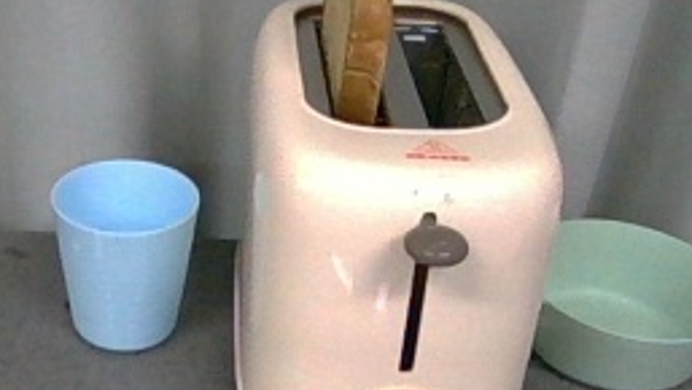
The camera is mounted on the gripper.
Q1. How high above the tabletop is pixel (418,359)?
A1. 8.1 centimetres.

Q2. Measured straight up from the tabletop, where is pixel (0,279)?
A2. 0.0 centimetres.

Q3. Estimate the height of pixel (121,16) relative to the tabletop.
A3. 14.5 centimetres.

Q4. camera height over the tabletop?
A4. 35.2 centimetres.

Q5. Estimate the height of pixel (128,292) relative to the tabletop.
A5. 4.3 centimetres.

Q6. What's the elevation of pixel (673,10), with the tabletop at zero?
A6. 15.8 centimetres.

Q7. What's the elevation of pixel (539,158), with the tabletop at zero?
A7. 16.5 centimetres.

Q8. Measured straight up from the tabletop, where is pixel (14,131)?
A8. 6.6 centimetres.

